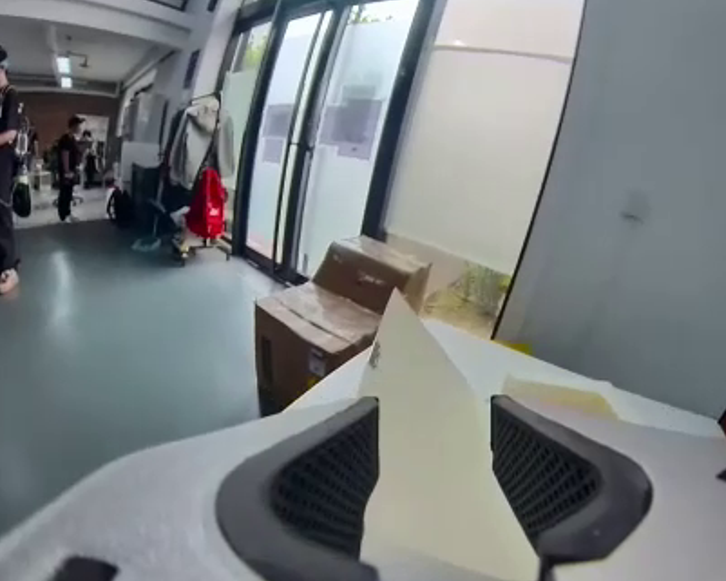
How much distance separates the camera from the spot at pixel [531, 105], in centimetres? About 105.3 cm.
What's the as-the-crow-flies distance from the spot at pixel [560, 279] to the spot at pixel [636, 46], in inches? Somewhere around 42.3 in.
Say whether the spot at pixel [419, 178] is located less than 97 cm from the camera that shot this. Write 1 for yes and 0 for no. 0
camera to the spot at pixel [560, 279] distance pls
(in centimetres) Roughly 91.3 cm from the viewpoint.
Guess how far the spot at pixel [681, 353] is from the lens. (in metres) About 0.633 m.
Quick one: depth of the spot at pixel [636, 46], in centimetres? The depth is 47.3 cm.
